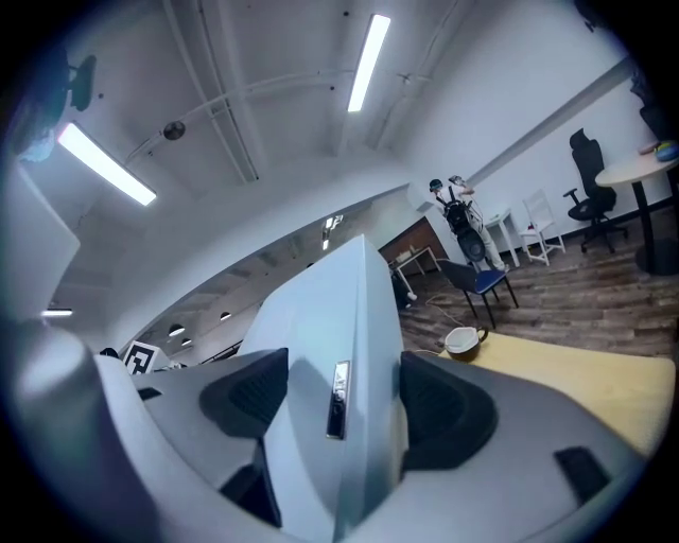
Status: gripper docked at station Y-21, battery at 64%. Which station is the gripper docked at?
Y-21
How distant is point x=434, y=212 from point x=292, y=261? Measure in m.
~5.86 metres.
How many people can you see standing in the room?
One
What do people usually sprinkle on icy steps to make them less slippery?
Salt or sand
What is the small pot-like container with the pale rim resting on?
The yellow tabletop
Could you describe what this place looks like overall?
It's a white-walled indoor workspace with a wood-look floor and long bright ceiling lights, seen through a round, tilted wide-angle view. A gripper holds a large pale blue object in the foreground. Behind it are tables, several chairs and a person wearing a dark backpack-like rig.
